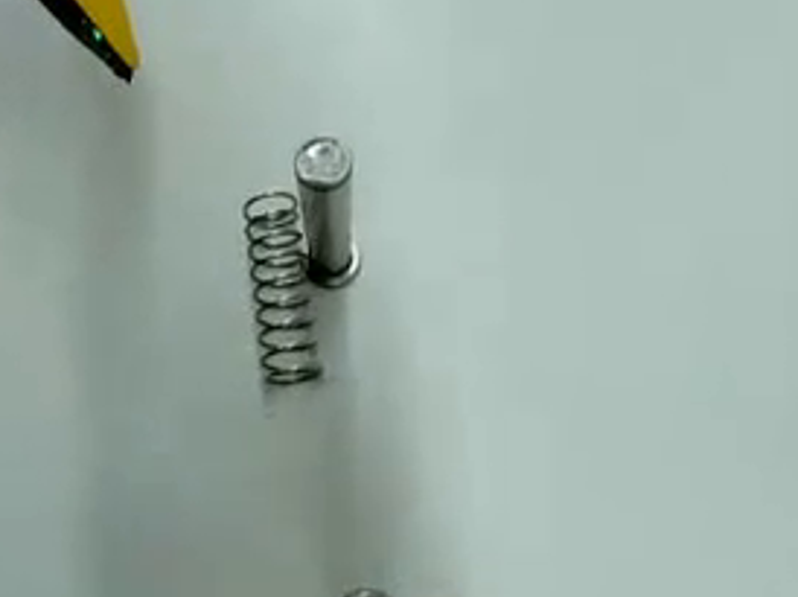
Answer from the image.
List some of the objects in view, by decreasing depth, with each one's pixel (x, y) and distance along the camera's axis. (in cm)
metal coil spring: [283, 313]; 16.9 cm
silver metal pin: [324, 167]; 11.8 cm

